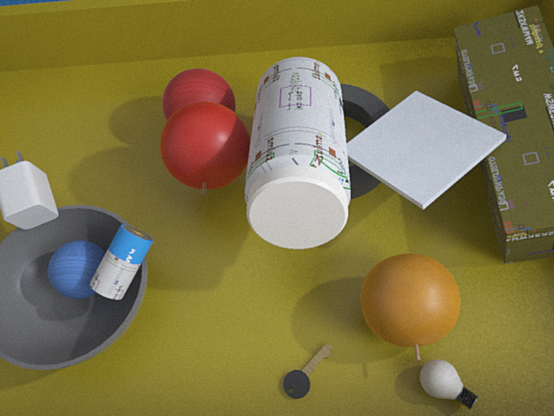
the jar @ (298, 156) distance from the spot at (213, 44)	25.9 centimeters
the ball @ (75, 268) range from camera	39.5 centimeters
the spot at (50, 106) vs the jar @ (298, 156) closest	The jar @ (298, 156)
